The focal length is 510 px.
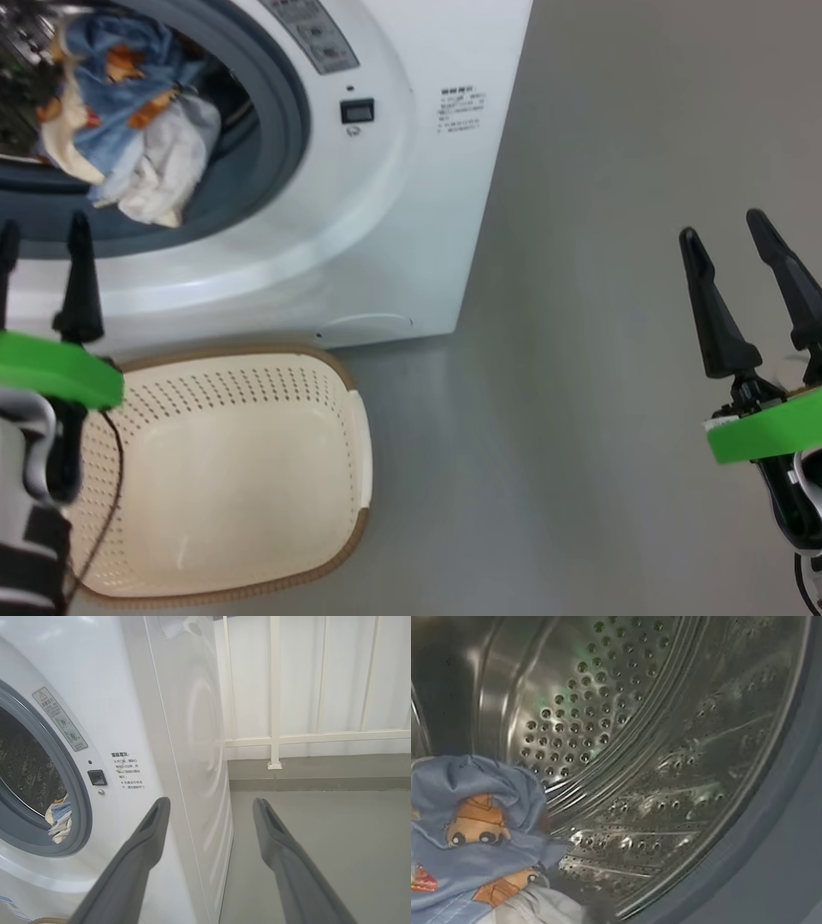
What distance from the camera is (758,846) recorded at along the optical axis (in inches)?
9.68

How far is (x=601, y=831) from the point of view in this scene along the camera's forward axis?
0.52m

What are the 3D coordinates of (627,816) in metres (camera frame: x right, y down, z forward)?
(0.010, 0.046, 0.521)

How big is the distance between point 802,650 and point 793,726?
0.03 metres

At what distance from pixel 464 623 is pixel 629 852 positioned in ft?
0.82

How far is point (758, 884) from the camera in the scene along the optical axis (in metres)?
0.23

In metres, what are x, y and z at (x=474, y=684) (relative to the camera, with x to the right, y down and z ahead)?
(-0.132, -0.081, 0.484)

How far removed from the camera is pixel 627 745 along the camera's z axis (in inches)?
22.20

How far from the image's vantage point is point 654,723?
1.834ft

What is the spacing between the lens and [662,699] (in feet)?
1.82

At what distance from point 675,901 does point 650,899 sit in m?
0.02

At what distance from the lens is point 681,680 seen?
0.55 m

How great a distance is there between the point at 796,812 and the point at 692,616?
1.119 feet

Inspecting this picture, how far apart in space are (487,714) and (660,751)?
0.579 feet

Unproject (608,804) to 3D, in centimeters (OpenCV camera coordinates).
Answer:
(-0.9, 3.6, 55.2)

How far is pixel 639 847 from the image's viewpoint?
47.6cm

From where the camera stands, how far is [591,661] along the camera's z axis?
20.70 inches
